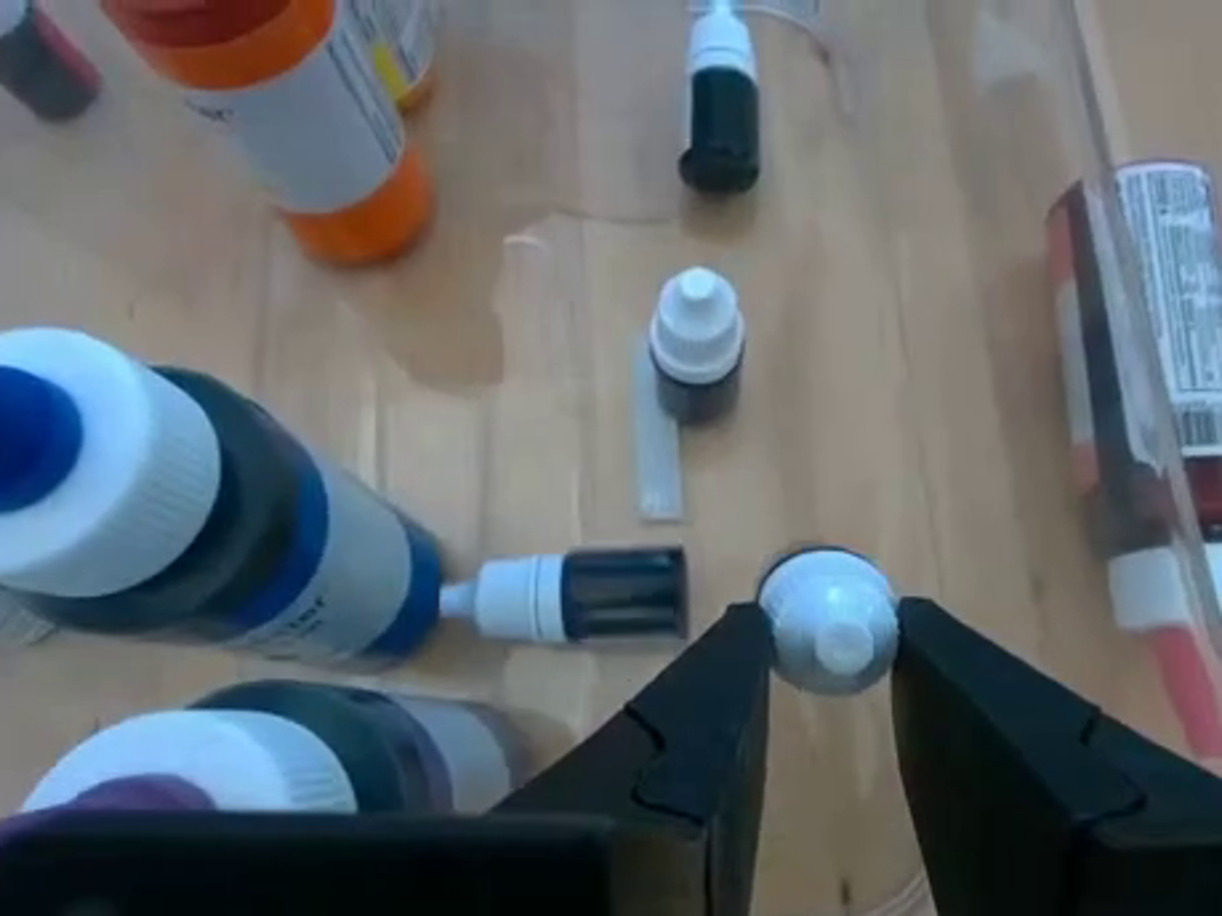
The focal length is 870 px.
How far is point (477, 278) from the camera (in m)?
0.207
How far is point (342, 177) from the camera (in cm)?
17.5
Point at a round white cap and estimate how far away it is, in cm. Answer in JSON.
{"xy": [264, 768], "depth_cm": 7.9}
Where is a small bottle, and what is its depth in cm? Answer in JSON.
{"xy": [696, 334], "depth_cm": 17.2}
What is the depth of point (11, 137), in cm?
21.4
